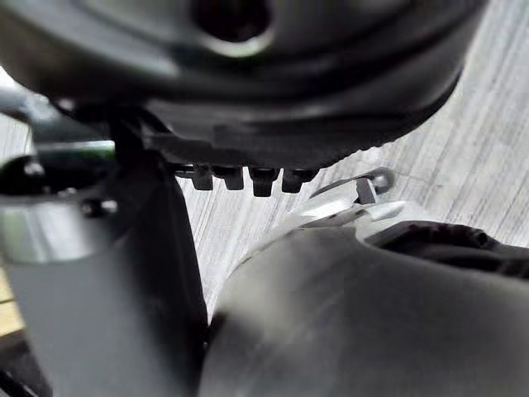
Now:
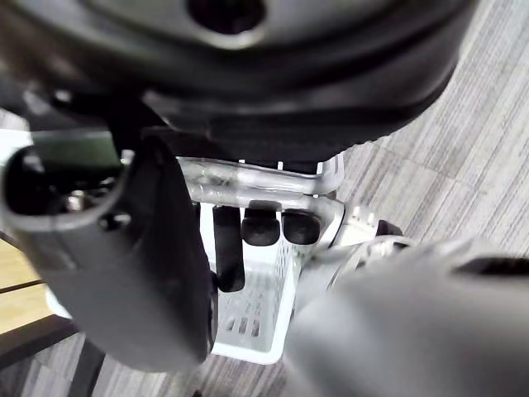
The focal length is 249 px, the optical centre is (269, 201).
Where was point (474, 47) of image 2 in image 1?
hidden
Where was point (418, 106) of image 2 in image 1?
on the gripper
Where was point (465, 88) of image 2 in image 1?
hidden
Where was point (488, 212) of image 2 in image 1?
[446, 204]
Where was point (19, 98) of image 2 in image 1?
on the gripper
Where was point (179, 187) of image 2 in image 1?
on the gripper
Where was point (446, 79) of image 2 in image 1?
on the gripper
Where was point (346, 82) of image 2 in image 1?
on the gripper
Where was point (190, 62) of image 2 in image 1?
on the gripper
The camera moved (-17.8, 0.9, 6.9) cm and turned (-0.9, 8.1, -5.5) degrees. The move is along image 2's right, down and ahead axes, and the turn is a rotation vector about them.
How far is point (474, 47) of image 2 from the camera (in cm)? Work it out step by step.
Match in image 1: hidden, so can't triangulate
Estimated depth ≈ 55.0 cm
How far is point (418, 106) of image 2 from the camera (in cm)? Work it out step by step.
Match in image 1: it moves with the camera, so can't triangulate
Estimated depth ≈ 6.2 cm
